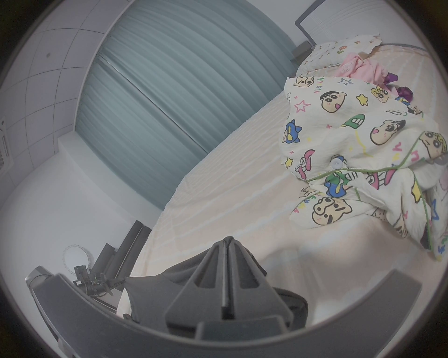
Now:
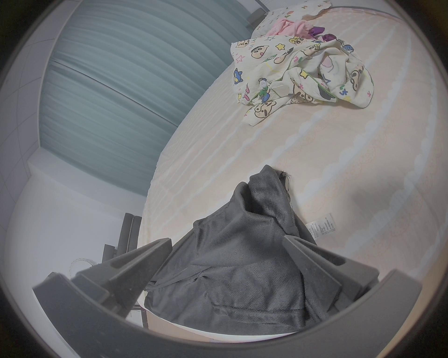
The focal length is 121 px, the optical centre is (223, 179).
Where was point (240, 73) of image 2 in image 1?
[298, 129]
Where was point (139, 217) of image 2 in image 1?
[147, 231]
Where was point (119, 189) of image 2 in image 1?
[137, 195]
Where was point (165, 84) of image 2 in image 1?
[203, 109]
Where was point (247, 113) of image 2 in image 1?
[300, 207]
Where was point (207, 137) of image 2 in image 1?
[233, 199]
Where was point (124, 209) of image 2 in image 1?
[136, 216]
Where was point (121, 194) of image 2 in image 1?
[138, 201]
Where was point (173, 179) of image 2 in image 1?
[184, 227]
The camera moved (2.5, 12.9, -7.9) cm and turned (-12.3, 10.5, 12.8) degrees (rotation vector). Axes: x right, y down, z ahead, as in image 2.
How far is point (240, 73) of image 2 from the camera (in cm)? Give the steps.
In image 1: (298, 129)
Lens distortion: too large to triangulate
Depth by eye ~ 24.4 cm
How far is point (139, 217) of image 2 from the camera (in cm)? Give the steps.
In image 1: (147, 231)
Lens distortion: too large to triangulate
Depth by eye ~ 185.9 cm
